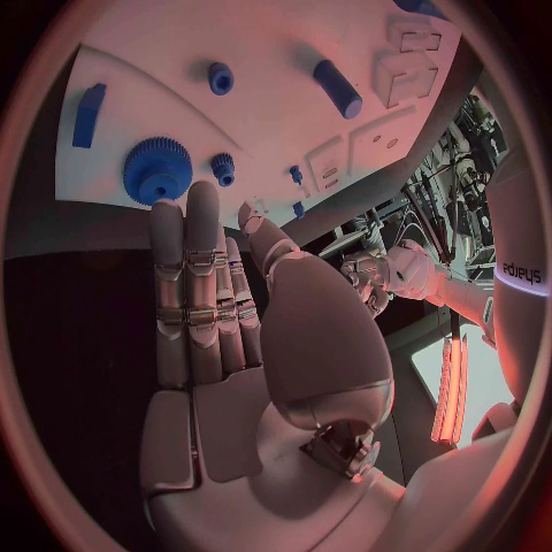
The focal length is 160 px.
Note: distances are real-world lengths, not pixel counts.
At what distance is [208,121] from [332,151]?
0.155 m

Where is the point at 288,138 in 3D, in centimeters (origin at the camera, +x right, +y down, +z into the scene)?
(1.7, -11.4, 13.7)

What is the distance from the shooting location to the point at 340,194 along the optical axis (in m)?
0.337

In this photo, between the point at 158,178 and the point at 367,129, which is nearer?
the point at 158,178

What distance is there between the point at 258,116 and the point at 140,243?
0.202m

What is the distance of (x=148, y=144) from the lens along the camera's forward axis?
0.247ft

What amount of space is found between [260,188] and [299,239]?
1.311ft

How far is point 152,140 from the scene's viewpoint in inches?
3.01

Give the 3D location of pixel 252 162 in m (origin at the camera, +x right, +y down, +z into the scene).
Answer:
(-0.021, -0.100, 0.153)

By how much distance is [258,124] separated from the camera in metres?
0.103

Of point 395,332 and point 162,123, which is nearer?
point 162,123

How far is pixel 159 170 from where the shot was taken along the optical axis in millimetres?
87

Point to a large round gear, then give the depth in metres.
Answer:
(156,169), 0.086 metres

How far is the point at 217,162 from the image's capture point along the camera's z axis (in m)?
0.125

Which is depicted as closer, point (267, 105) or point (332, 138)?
point (267, 105)

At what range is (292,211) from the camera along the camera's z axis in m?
0.315

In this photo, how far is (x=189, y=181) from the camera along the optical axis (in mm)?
116

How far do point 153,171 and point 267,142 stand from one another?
0.102 meters
